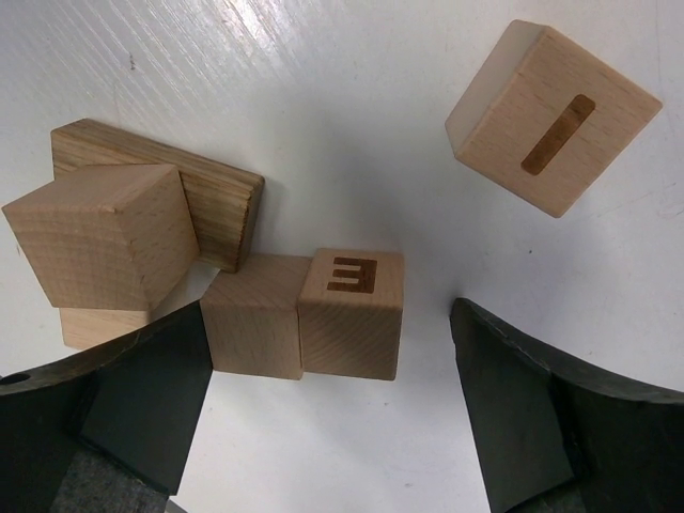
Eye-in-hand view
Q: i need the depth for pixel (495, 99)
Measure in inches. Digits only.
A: 3
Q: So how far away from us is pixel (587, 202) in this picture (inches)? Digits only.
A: 5
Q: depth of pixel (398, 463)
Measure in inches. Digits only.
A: 8
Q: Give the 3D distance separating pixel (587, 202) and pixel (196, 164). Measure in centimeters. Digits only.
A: 12
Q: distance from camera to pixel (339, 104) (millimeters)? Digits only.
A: 119
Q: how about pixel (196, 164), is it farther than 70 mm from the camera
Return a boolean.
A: true
